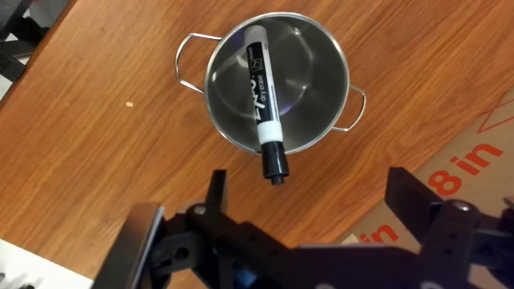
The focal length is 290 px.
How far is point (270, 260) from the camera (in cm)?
8.2
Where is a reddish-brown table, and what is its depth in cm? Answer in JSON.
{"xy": [100, 161], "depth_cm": 26.5}
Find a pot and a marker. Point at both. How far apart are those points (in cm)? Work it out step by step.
Pot: at (313, 80), depth ~ 24.4 cm
Marker: at (262, 84), depth ~ 19.5 cm
Difference in the image plane ~ 4.5 cm
Depth difference = 24.4 - 19.5 = 4.9 cm
Distance = sqrt(difference in the image plane**2 + depth difference**2) = sqrt(4.5**2 + 4.9**2) = 6.7 cm
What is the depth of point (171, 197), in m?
0.292
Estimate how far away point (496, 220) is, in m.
0.119
